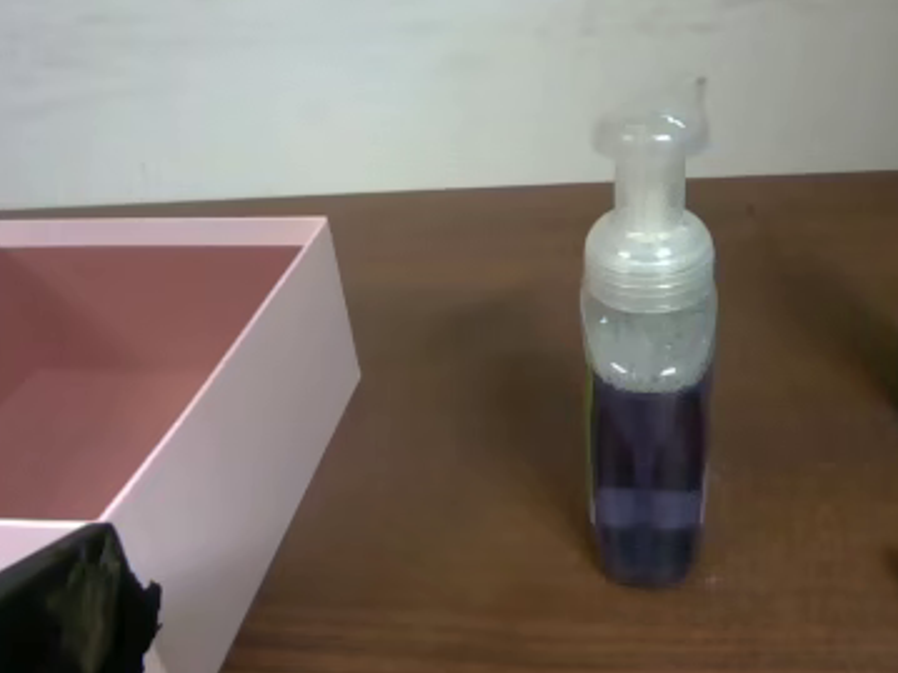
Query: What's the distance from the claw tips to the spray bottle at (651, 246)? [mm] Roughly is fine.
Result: 160 mm
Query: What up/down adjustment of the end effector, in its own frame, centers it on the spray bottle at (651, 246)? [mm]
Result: 24 mm down
